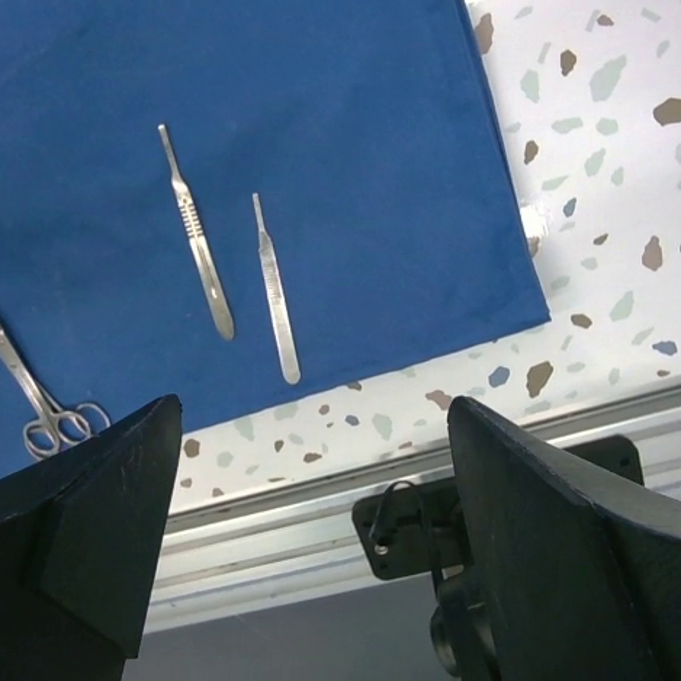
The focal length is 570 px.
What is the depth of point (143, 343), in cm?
38.2
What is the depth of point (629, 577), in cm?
6.3
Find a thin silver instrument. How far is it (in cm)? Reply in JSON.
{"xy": [218, 307], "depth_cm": 36.7}
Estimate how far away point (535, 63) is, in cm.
30.9
